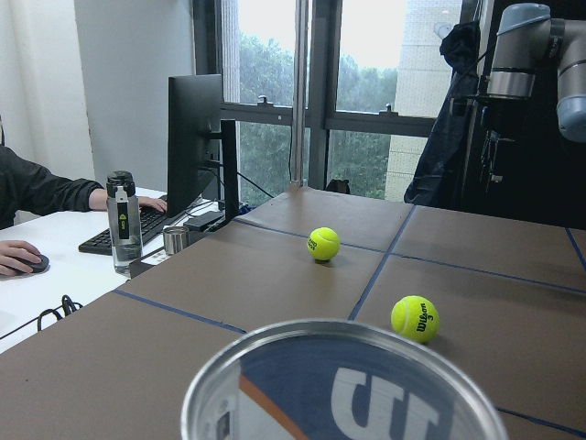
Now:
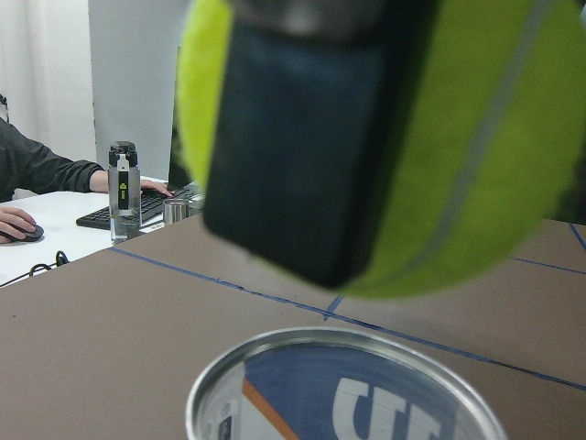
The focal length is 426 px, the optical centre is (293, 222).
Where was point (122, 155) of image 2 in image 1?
[119, 187]
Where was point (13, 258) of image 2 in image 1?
[22, 293]
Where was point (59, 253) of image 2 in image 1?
[65, 297]
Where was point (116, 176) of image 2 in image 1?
[115, 207]
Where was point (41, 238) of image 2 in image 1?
[47, 268]
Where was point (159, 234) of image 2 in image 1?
[162, 269]
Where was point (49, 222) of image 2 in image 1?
[53, 249]
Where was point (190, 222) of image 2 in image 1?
[192, 253]
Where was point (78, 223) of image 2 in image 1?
[80, 249]
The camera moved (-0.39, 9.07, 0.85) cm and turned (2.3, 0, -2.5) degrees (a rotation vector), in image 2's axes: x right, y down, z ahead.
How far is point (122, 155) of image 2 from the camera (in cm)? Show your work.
In image 1: (119, 187)
Lens distortion: small
Corrected for the turn = (119, 187) rotated by (-2.3, 0, 2.5) degrees = (121, 197)
Shift in y = 197 - 155 = 42 px
Pixels from centre = 197 - 222 = -25 px
Depth = (focal length * move down - pixels from centre * move ahead) / shift = (426 * 9.07 - (-25) * 0.85) / 42 = (3863.82 - (-21.25)) / 42 = 3885.07 / 42 = 92.5 cm
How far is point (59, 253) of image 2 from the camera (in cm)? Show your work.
In image 1: (65, 297)
Lens distortion: small
Corrected for the turn = (65, 297) rotated by (-2.3, 0, 2.5) degrees = (60, 305)
Shift in y = 305 - 253 = 52 px
Pixels from centre = 305 - 222 = 83 px
Depth = (focal length * move down - pixels from centre * move ahead) / shift = (426 * 9.07 - 83 * 0.85) / 52 = (3863.82 - 70.55) / 52 = 3793.27 / 52 = 72.9 cm
